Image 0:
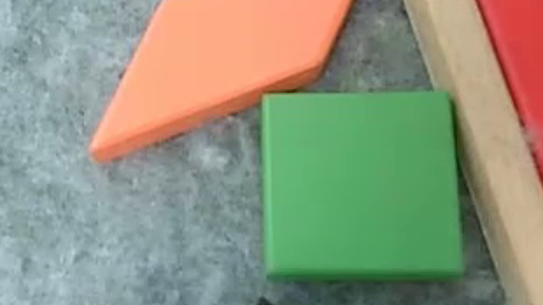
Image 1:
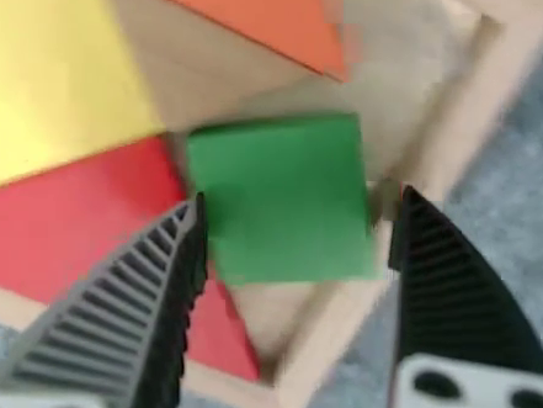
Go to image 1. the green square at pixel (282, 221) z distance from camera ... 120 millimetres.
